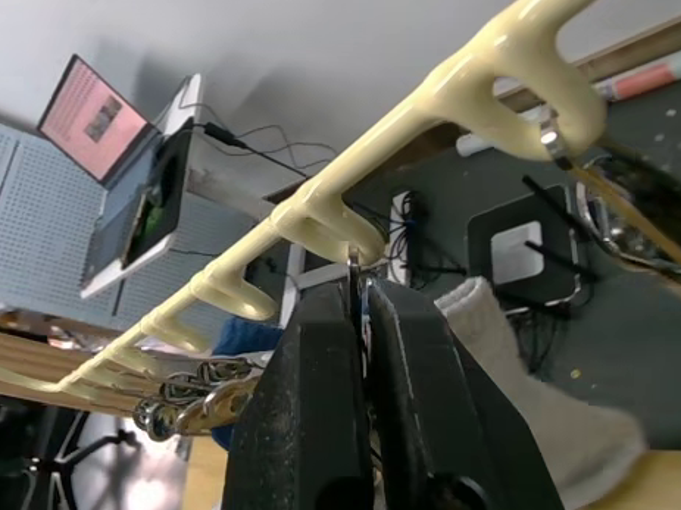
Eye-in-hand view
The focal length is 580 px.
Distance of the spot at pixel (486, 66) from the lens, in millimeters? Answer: 81
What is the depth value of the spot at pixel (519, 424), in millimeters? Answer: 69
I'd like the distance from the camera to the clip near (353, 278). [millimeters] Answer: 95
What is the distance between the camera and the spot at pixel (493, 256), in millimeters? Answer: 1120
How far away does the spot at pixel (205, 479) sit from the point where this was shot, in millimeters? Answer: 614
